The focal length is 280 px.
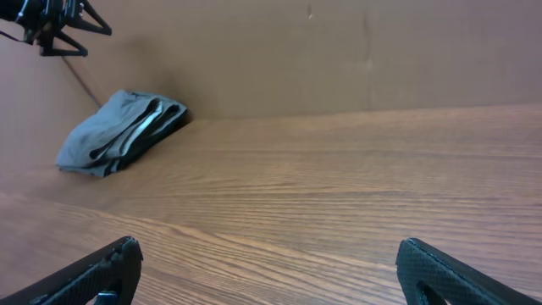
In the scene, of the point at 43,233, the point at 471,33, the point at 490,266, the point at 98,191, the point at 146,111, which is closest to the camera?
the point at 490,266

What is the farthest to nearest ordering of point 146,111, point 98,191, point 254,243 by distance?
point 146,111 > point 98,191 > point 254,243

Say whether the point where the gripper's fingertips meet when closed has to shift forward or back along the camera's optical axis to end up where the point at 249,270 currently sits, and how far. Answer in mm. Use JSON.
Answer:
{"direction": "forward", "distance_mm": 226}

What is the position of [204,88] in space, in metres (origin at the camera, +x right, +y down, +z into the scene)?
(-0.170, -0.167, 0.730)

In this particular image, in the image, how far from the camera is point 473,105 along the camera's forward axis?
502 millimetres

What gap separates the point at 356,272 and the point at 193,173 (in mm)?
365

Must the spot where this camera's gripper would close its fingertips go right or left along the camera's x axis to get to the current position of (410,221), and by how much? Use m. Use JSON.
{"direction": "right", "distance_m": 0.168}

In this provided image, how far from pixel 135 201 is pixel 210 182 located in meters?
0.149

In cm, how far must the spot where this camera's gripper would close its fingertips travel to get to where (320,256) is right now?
24.2

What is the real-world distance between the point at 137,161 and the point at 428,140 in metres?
0.620

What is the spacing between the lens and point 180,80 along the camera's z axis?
746 millimetres

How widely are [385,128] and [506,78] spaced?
0.207 m

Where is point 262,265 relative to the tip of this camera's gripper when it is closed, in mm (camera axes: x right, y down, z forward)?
(-7, 99, 227)

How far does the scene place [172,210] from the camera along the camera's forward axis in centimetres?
45.8

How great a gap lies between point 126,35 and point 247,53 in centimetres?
35.4

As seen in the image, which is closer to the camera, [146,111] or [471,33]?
[471,33]

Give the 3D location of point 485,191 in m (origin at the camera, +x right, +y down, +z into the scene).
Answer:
(0.266, 0.049, 0.333)

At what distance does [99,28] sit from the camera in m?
0.501

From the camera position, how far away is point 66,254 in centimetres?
42.7

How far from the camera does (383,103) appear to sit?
1.867 feet

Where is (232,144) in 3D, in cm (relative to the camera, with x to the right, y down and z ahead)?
(-8.1, -1.6, 61.7)

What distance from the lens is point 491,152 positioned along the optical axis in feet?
1.269

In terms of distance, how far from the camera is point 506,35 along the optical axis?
43.0 cm

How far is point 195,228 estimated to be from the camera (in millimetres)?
406

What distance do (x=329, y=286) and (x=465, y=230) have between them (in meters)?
0.161

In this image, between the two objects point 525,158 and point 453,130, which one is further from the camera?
point 453,130

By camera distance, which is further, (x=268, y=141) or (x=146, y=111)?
(x=146, y=111)
